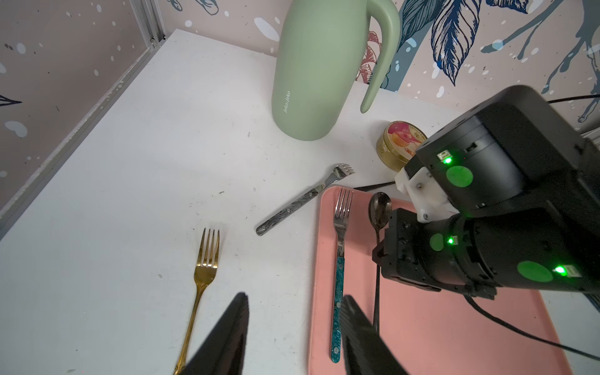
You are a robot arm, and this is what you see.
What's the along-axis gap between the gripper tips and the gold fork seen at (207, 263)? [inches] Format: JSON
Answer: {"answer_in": 6}
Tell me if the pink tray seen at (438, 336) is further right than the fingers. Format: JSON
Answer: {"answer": true}
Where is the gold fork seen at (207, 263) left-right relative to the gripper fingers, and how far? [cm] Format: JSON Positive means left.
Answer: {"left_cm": 12}
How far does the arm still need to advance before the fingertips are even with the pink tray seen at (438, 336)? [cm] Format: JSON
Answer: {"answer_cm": 11}
